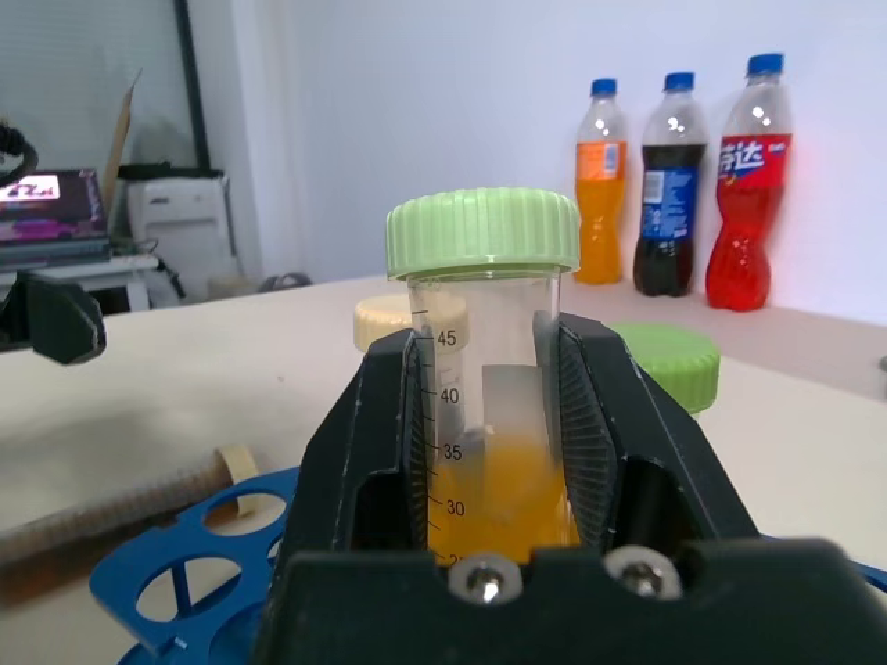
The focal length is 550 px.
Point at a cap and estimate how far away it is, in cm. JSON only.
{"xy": [506, 225], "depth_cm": 8.6}
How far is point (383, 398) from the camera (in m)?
0.080
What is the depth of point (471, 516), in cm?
9.5
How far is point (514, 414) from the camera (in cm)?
9.3
